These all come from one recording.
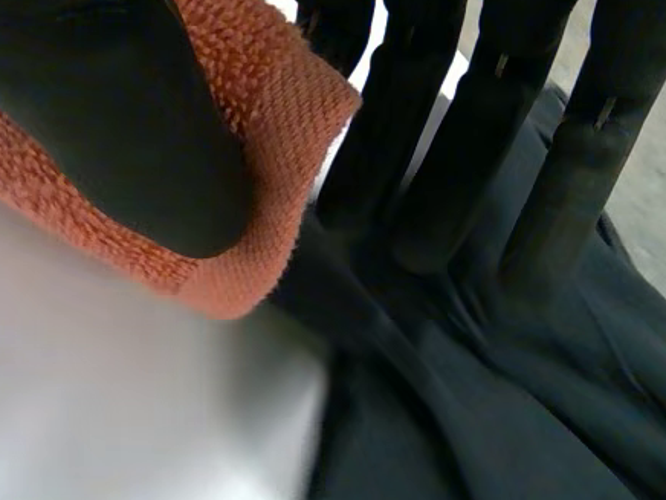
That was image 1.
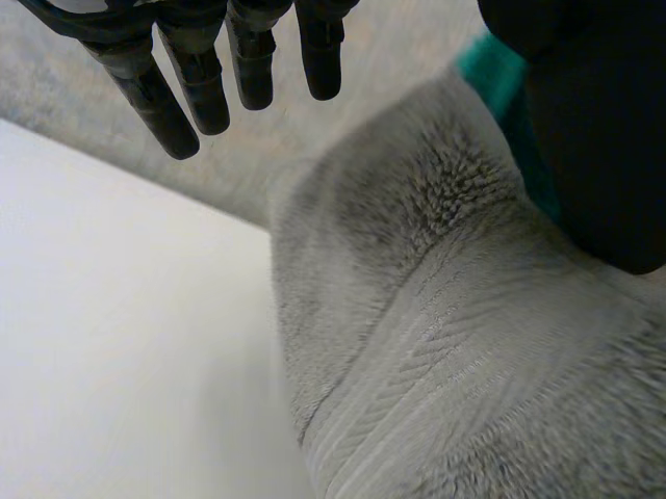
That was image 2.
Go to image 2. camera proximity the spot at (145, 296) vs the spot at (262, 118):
the spot at (145, 296)
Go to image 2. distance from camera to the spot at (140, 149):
0.469 m
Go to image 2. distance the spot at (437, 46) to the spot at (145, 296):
0.415 m
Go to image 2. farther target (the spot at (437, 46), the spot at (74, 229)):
the spot at (437, 46)
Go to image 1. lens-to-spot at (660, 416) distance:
0.183 m
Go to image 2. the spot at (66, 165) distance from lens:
0.425 m
